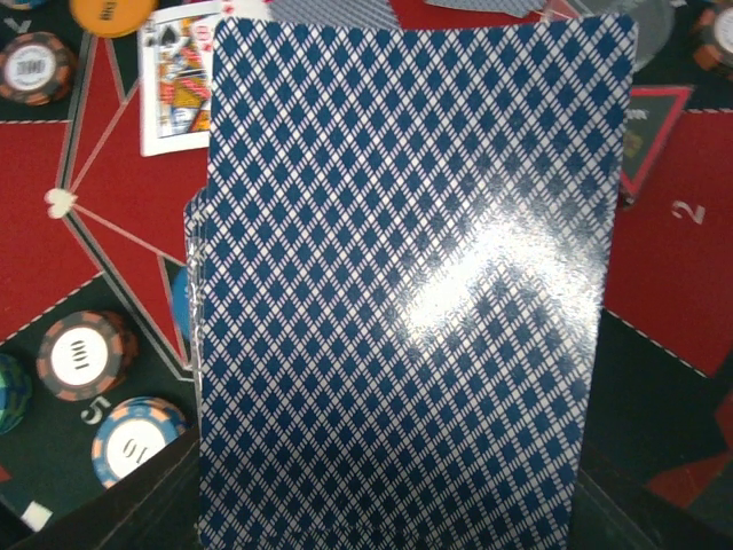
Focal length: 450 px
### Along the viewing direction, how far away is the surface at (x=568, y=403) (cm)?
approximately 6 cm

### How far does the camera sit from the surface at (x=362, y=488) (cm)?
approximately 7 cm

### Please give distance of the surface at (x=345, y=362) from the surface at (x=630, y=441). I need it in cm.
approximately 19 cm

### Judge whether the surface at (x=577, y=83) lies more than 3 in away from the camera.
nope

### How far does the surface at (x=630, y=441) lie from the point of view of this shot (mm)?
approximately 200 mm

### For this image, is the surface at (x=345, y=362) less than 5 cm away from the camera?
nope

